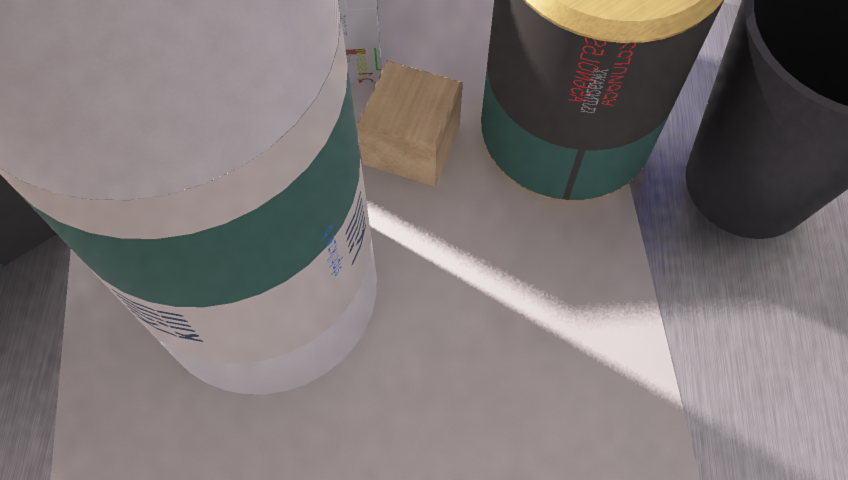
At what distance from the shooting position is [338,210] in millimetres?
223

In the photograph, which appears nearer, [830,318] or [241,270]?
[241,270]

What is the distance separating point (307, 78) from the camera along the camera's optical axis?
6.61 inches

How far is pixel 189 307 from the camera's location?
0.22m

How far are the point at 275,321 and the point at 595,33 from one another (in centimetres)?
12.8

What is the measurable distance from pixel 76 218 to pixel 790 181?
8.94 inches

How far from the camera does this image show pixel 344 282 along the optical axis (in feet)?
0.85

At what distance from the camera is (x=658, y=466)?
29.5cm

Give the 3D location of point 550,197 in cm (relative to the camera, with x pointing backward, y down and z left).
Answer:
(-33.6, -1.7, -5.2)

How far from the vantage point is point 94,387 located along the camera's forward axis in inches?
12.09

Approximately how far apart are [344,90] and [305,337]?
100 mm

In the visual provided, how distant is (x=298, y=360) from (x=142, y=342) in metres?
0.07

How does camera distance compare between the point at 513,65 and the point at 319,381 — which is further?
the point at 319,381

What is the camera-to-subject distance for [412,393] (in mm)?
306

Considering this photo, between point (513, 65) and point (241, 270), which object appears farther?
point (513, 65)

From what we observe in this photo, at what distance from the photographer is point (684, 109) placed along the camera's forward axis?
0.36 meters

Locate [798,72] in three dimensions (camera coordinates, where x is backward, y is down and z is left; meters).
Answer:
(-0.318, -0.065, -0.146)

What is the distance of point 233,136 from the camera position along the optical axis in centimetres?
15.9

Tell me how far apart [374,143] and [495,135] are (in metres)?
0.05

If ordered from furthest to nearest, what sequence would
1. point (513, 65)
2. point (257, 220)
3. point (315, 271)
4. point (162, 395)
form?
1. point (162, 395)
2. point (513, 65)
3. point (315, 271)
4. point (257, 220)

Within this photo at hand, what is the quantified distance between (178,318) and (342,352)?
86mm

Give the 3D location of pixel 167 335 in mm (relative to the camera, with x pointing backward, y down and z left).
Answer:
(-254, 30, 80)

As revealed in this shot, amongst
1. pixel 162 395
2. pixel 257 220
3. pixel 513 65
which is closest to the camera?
pixel 257 220
